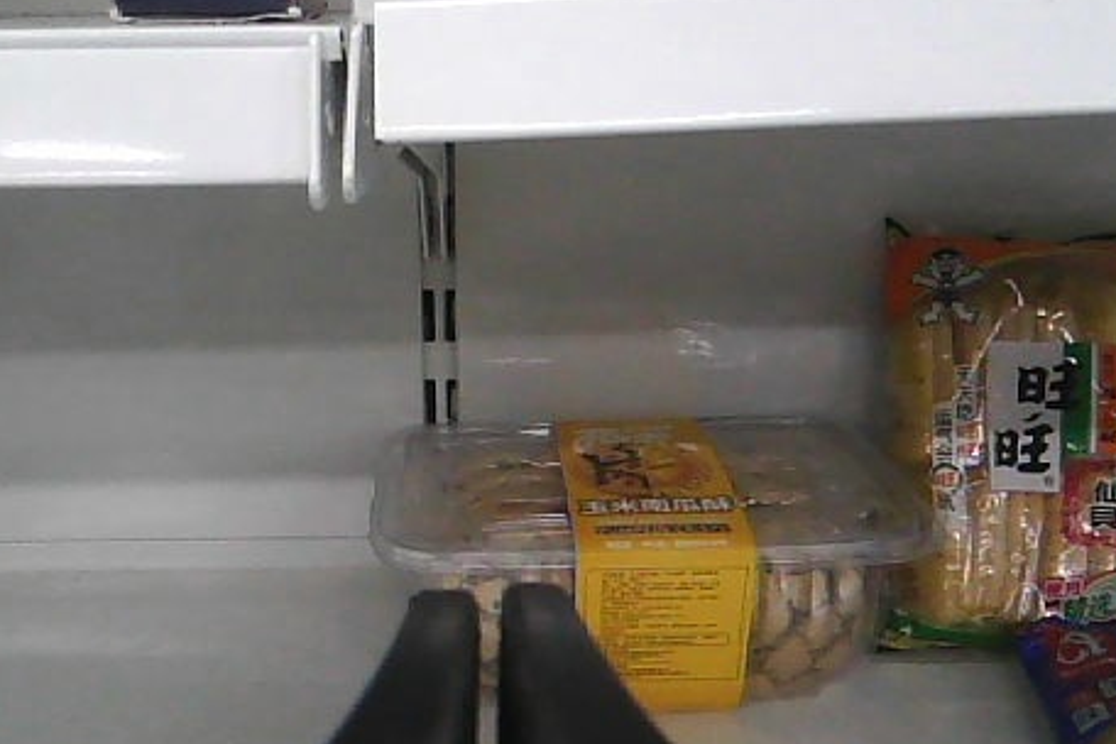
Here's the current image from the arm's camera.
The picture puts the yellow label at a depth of 0.495 m.
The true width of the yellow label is 0.074 m.
